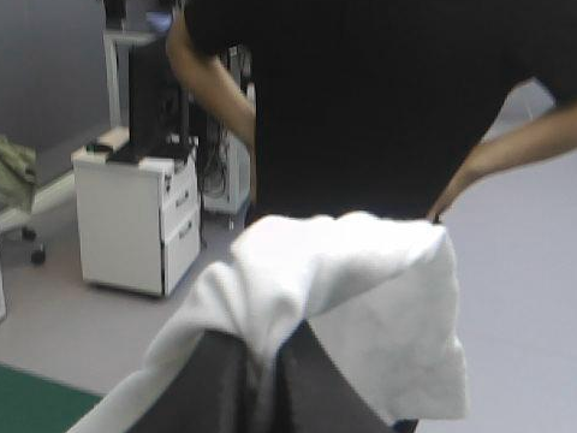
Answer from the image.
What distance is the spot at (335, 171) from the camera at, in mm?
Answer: Its depth is about 985mm.
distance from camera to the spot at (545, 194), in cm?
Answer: Roughly 395.3cm from the viewpoint.
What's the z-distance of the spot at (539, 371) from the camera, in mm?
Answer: It's about 2356mm away.
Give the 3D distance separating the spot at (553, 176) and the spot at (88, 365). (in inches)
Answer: Approximately 132.6in.
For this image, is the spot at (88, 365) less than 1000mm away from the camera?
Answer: no
